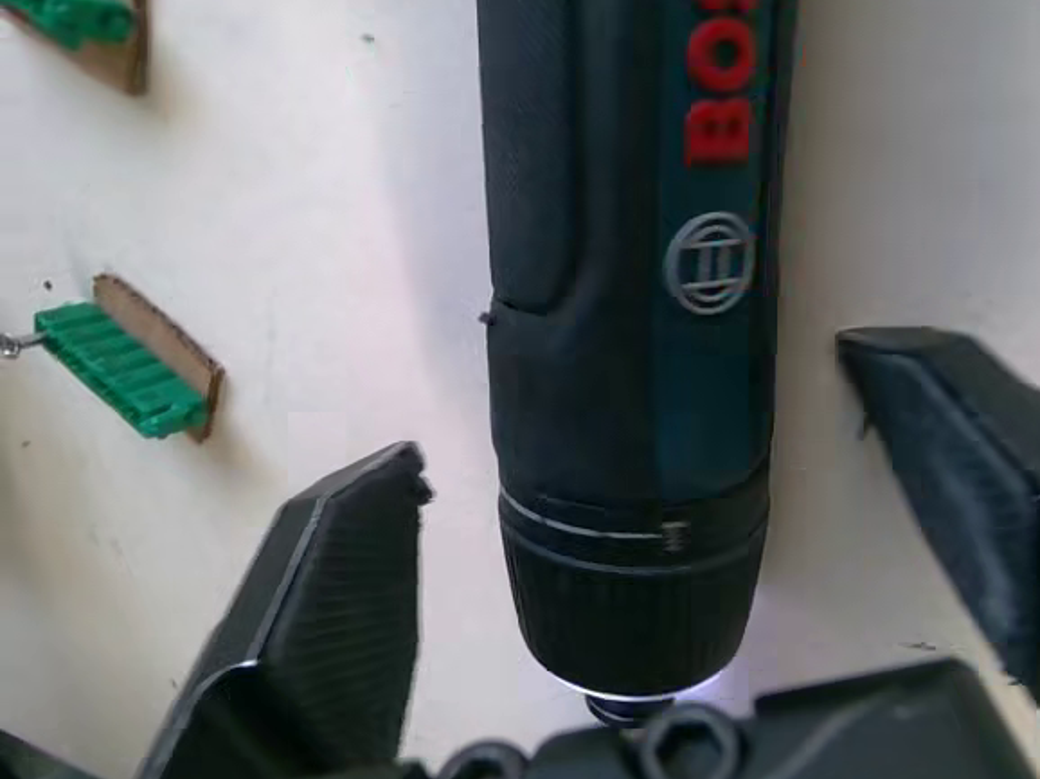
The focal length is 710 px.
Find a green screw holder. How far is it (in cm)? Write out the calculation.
Pixel: (85, 339)
Edges: (98, 394), (141, 344)
Apparent span = sqrt((141 - 98)^2 + (394 - 344)^2) = 66 px
True span ≈ 1.8 cm
Depth = focal length * true span / apparent span = 710 * 1.8 / 66 = 19.4 cm
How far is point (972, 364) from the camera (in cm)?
7.7
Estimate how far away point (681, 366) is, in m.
0.09
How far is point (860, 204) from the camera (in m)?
0.10
